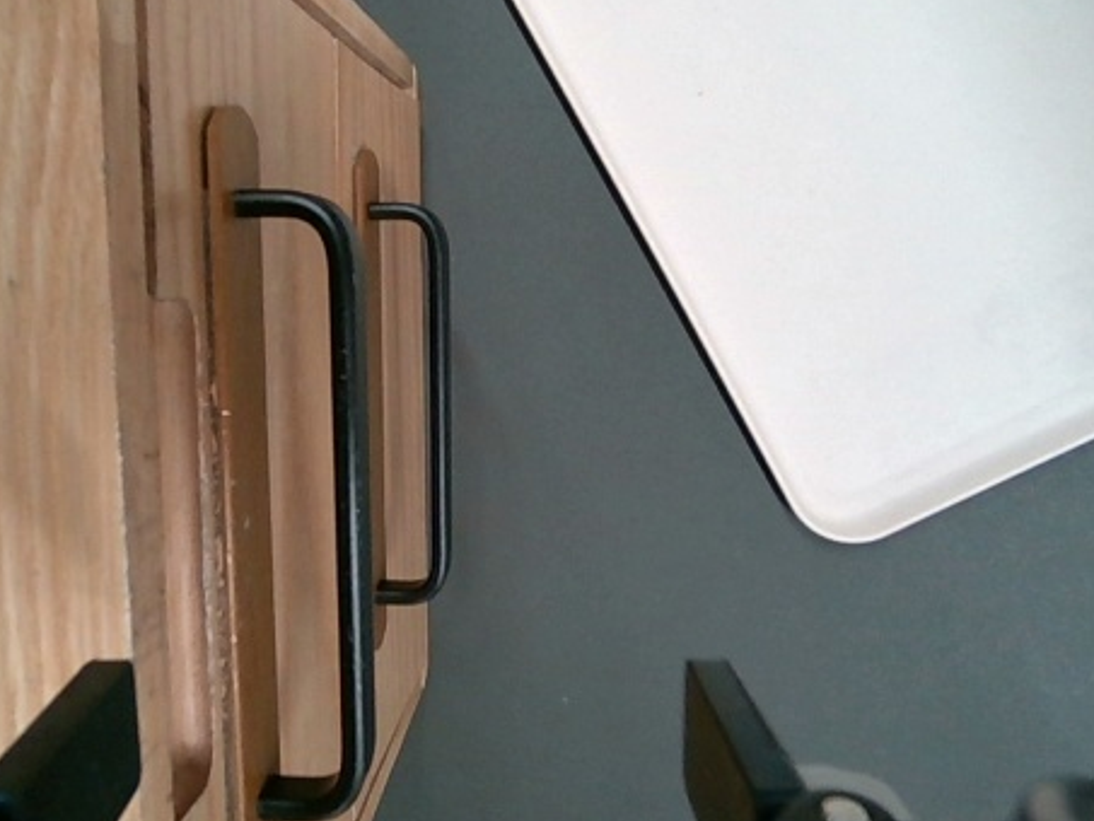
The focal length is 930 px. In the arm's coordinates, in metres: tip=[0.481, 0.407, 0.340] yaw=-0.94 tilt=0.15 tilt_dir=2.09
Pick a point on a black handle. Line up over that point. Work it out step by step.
Black handle: pixel (288, 798)
Going straight down, the gripper lands at: (541, 381)
Offset right in the picture ≈ -0.051 m
Offset up in the picture ≈ -0.074 m
Picture right, in the arm's axes = (cos(yaw), sin(yaw)) = (cos(-0.94), sin(-0.94)) = (0.590, -0.808)
Picture up, in the arm's axes = (-sin(yaw), cos(yaw)) = (0.808, 0.590)
Move = offset right × picture right + offset up × picture up = -0.051 × (0.590, -0.808) + (-0.074) × (0.808, 0.590) = (-0.090, -0.002) m
Target = tip + move = (0.481, 0.407) + (-0.090, -0.002) = (0.391, 0.405) m
Distance to move = √((-0.090)² + (-0.002)²) = 0.090 m
Lined up before moving (within 0.02 m)? 0.090 ≥ 0.02, so no
